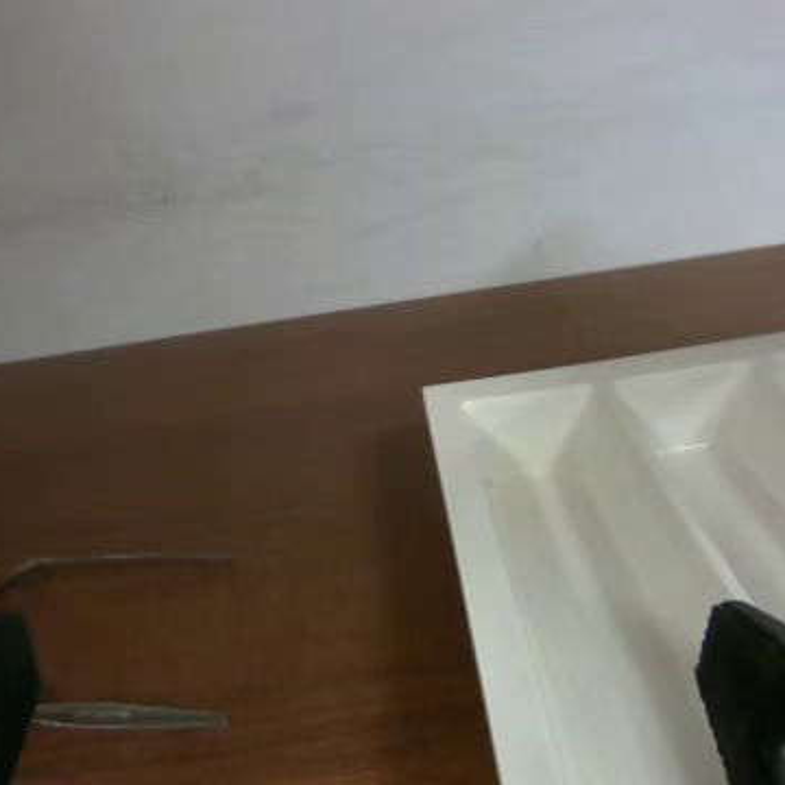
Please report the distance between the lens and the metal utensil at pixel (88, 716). Approximately 295 millimetres.
